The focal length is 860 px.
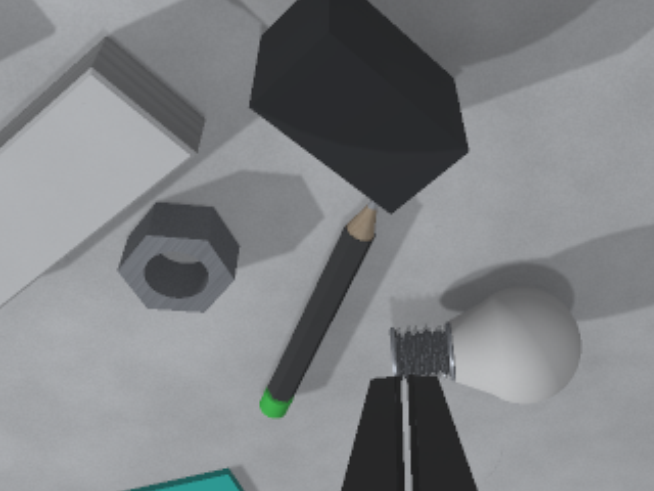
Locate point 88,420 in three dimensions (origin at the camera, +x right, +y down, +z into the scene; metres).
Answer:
(-0.075, 0.055, 0.288)

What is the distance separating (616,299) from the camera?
0.25 metres

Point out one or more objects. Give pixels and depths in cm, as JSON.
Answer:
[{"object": "block", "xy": [358, 95], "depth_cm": 17.0}, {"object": "pencil", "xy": [319, 311], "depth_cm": 24.3}, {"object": "nut", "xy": [178, 277], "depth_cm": 23.8}, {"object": "bulb", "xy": [499, 346], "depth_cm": 22.7}]

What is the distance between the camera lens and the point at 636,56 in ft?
0.65

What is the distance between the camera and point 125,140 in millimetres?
196

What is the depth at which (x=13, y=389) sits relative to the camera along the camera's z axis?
0.28 m

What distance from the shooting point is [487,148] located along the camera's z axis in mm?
215

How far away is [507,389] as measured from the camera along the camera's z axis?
23.0 centimetres

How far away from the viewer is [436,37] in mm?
195

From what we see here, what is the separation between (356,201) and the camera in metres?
0.23
